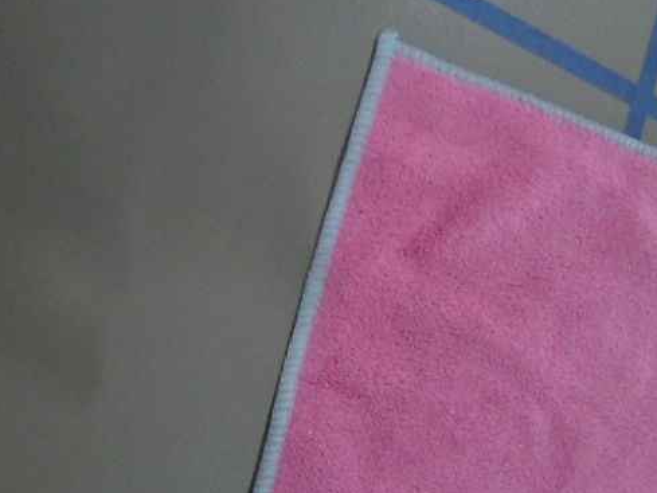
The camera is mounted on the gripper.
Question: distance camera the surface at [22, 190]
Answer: Approx. 18.1 cm

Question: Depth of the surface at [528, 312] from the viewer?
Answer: Approx. 23.3 cm

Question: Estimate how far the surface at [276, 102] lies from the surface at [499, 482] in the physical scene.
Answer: Approx. 16.1 cm

